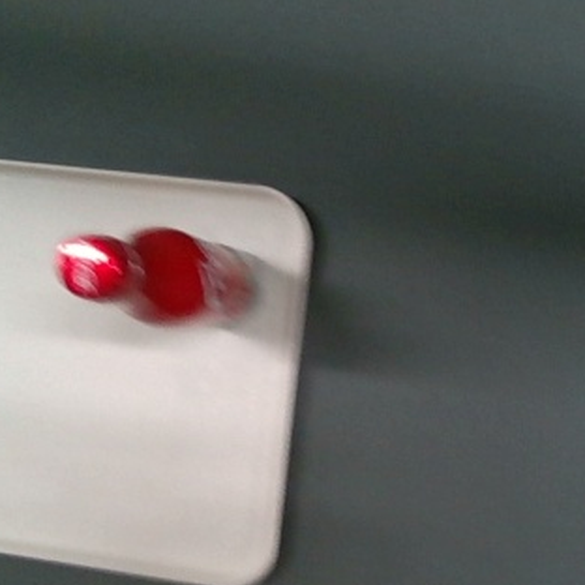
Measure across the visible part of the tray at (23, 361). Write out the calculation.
Physical size ≈ 27.1 cm
Edges: (4, 554), (44, 166)
Size in the image = √((44 - 4)² + (554 - 166)²) = 390 px
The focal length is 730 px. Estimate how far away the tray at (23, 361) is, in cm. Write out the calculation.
Depth = focal length × physical size / size in the image = 730 × 27.1 / 390 = 50.7 cm
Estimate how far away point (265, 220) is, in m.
0.475
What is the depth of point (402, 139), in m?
0.465
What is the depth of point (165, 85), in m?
0.473
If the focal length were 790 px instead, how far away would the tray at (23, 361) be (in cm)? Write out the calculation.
Depth = focal length × physical size / size in the image = 790 × 27.1 / 390 = 54.9 cm
